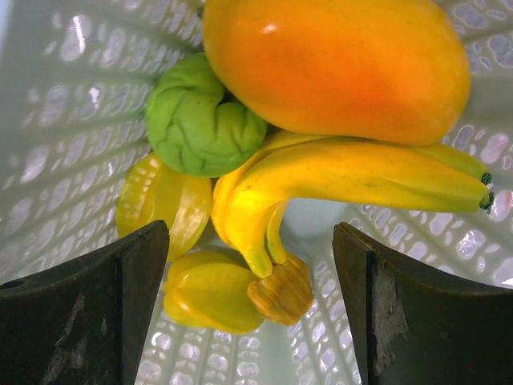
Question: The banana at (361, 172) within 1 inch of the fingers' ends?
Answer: No.

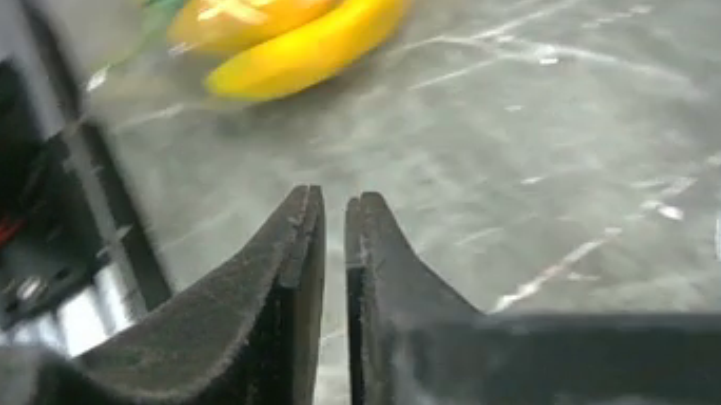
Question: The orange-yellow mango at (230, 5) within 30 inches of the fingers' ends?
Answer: Yes.

